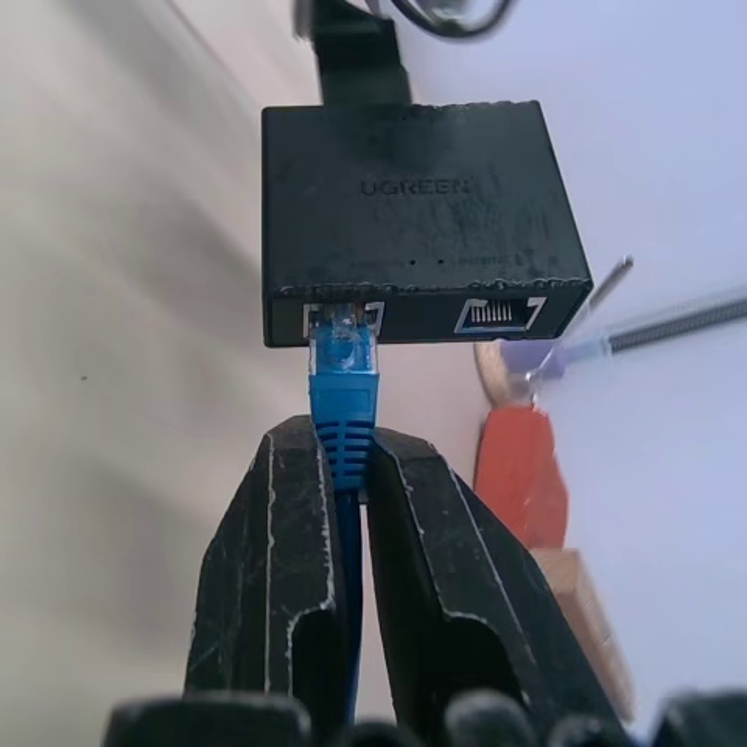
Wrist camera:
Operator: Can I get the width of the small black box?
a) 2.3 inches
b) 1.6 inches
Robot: a
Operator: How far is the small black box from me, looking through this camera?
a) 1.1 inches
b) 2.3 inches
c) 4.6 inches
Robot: c
